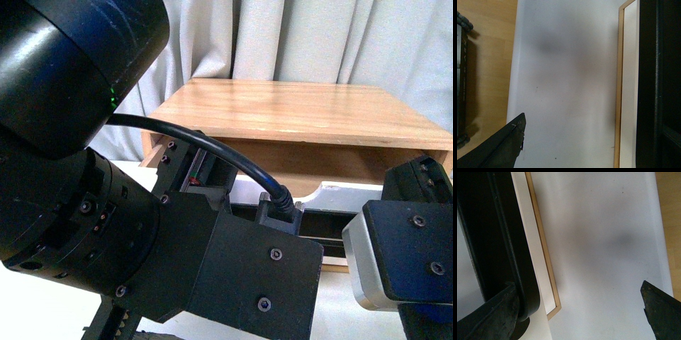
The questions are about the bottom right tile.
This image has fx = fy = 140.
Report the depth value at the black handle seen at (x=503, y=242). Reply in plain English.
Looks like 0.087 metres.
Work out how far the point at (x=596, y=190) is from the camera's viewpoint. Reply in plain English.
0.206 metres, roughly.
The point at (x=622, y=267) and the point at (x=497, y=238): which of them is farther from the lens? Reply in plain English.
The point at (x=622, y=267) is the farther one.
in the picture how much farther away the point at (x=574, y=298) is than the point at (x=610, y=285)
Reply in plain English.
About 0.043 metres.
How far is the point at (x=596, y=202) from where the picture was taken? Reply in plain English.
That's 0.210 metres.
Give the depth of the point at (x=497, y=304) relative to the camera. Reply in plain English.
Somewhere near 0.073 metres.
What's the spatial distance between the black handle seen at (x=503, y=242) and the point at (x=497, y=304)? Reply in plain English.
Close to 0.037 metres.
